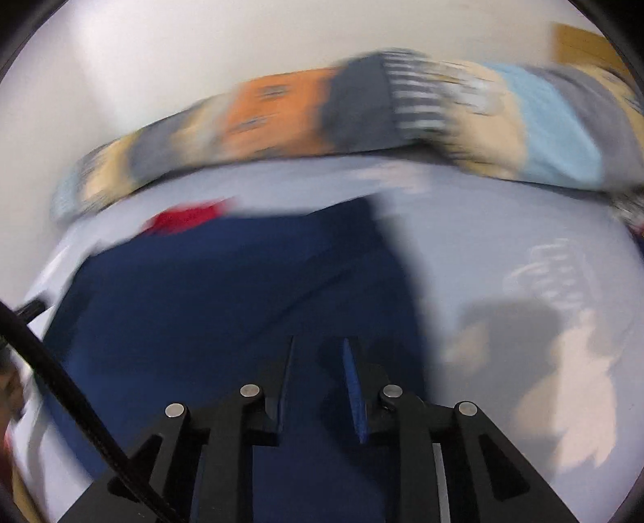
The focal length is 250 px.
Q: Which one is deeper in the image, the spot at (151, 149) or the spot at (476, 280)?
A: The spot at (151, 149).
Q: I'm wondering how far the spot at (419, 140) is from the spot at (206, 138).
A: 34 centimeters.
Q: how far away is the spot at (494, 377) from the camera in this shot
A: 12 centimeters.
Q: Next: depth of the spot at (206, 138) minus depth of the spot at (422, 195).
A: 11 centimeters.
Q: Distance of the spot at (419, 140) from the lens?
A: 28 centimeters.
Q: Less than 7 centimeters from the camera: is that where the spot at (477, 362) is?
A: No.
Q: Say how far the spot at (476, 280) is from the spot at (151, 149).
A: 58 centimeters.
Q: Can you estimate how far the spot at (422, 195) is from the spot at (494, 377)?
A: 20 centimeters.
